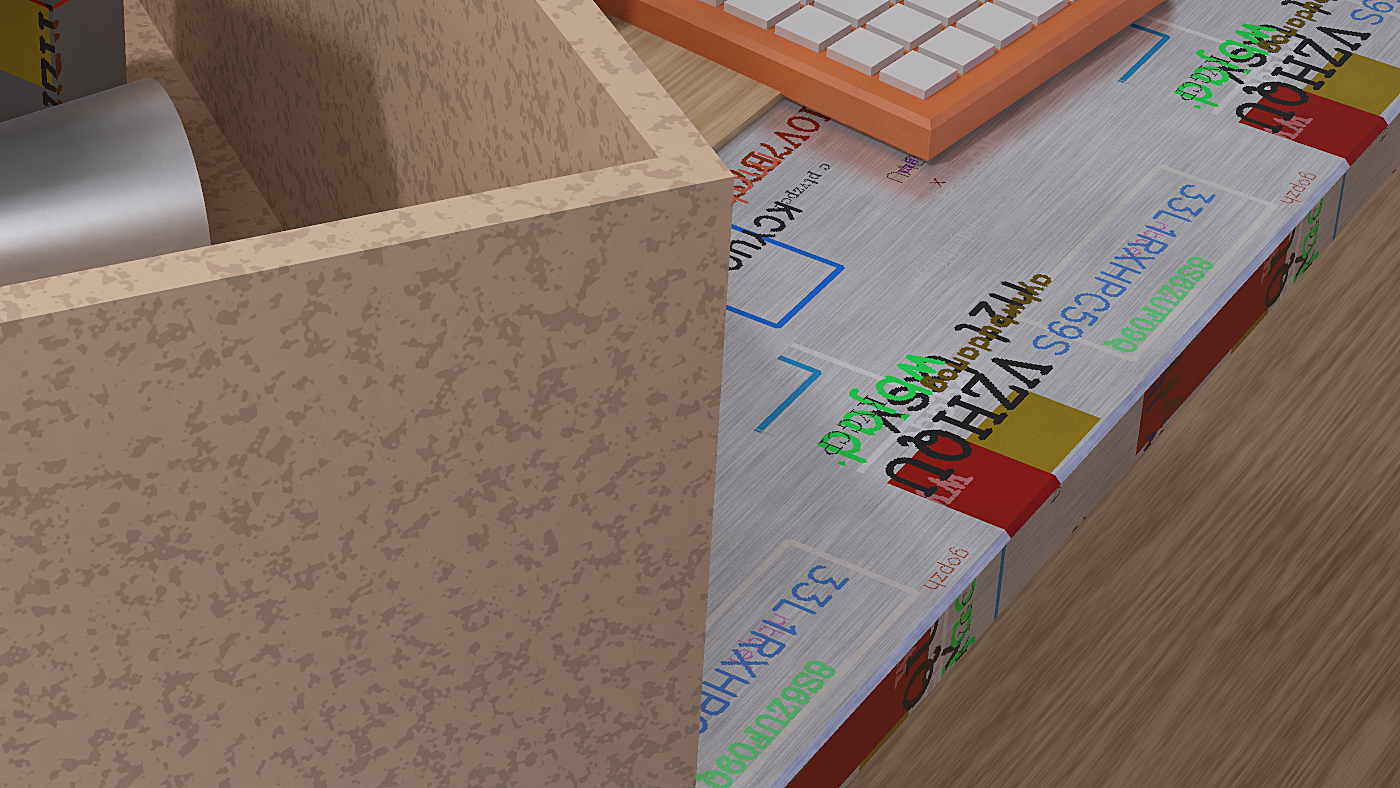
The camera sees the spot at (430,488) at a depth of 827 mm.
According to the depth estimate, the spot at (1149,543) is 2278 mm from the camera.
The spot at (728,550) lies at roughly 994 mm from the camera.
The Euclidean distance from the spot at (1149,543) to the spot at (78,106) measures 1336 mm.
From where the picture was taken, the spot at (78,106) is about 1017 mm away.
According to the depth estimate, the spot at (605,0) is 1197 mm from the camera.
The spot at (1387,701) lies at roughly 2174 mm from the camera.
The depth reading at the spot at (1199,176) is 1146 mm.
